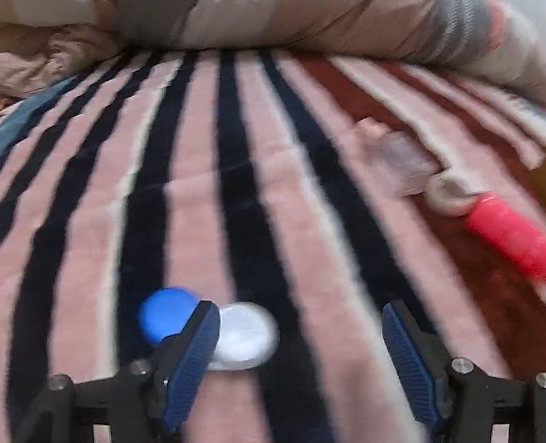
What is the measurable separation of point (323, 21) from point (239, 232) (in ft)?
1.564

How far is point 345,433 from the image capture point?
0.110 metres

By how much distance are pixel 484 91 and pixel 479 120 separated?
10.11 inches

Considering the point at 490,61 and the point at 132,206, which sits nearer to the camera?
the point at 132,206

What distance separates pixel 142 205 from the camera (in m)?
0.200

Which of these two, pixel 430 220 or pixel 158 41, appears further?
pixel 158 41

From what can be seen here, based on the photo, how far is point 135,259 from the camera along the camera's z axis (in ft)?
0.553

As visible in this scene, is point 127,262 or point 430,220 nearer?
point 127,262

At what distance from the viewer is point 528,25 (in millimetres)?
440

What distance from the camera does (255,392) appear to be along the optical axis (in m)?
0.123

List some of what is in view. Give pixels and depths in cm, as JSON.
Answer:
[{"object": "pink cap", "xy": [372, 130], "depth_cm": 25.2}, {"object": "tape roll", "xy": [450, 191], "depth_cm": 21.7}, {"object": "pink tube", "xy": [520, 239], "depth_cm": 16.4}]

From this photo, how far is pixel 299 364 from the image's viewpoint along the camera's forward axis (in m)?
0.133

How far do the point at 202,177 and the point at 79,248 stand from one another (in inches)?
4.07

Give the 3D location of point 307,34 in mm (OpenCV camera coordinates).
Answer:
(58, -354, 502)

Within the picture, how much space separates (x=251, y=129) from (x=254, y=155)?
1.93 inches

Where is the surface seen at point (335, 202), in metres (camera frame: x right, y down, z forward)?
(0.043, -0.013, 0.210)

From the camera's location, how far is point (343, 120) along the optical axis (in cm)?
30.2

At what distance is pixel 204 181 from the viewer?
0.221m
